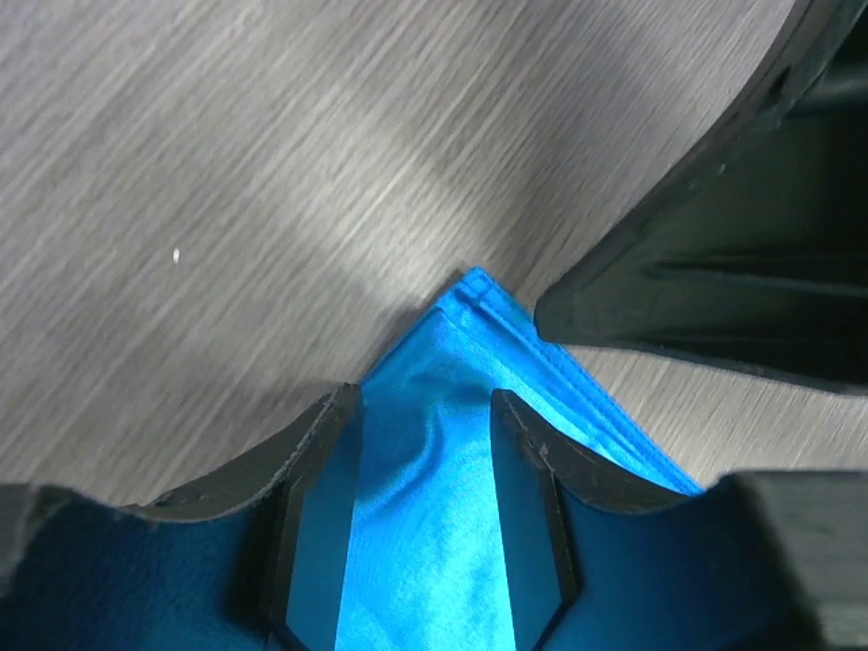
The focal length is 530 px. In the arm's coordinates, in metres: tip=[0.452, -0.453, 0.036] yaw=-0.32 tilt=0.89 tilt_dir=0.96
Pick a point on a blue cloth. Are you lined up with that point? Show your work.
Blue cloth: pixel (426, 573)
Spot straight below the gripper: (412, 388)
Gap right in the image ≈ 0.004 m
Gap up in the image ≈ -0.058 m
Image right, in the arm's axes = (cos(yaw), sin(yaw)) = (cos(-0.32), sin(-0.32)) = (0.949, -0.315)
Image up, in the arm's axes = (-sin(yaw), cos(yaw)) = (0.315, 0.949)
Move = gap right · image right + gap up · image up = 0.004 · (0.949, -0.315) + (-0.058) · (0.315, 0.949) = (-0.014, -0.056) m
New position = tip + move = (0.452, -0.453) + (-0.014, -0.056) = (0.438, -0.509) m
Distance to move = √((-0.014)² + (-0.056)²) = 0.058 m
Lined up (within 0.02 m)? 0.058 ≥ 0.02, so no
